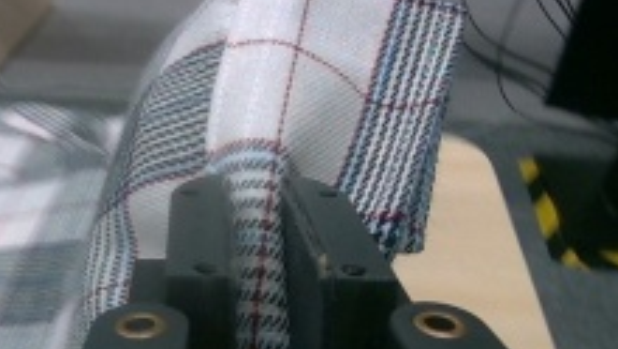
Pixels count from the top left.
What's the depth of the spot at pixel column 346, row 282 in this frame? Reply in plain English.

Looks like 7.6 cm.

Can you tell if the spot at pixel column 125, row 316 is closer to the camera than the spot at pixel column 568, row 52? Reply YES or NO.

YES

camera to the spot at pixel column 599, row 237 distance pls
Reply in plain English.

Maybe 132.0 cm.

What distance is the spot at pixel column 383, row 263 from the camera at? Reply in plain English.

I'd say 8.1 cm.

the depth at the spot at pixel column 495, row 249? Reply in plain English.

About 31.5 cm.

